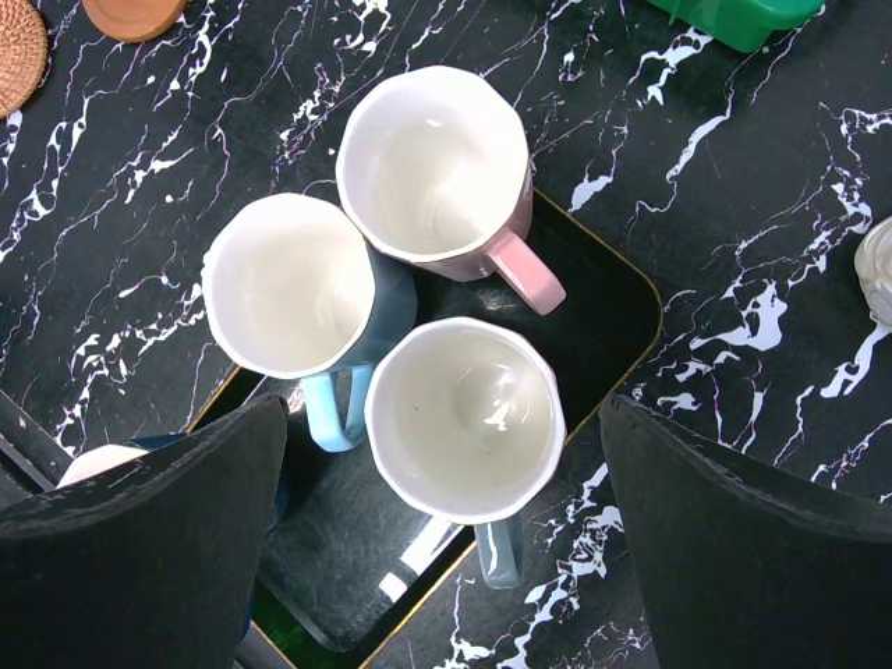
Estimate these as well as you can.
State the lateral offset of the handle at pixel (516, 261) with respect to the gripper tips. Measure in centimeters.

3.0 centimeters to the right

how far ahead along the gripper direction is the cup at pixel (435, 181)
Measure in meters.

0.193 meters

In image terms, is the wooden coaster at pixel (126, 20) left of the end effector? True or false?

True

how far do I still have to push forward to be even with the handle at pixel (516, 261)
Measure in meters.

0.094 meters

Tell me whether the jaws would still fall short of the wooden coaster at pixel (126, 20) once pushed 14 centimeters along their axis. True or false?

True

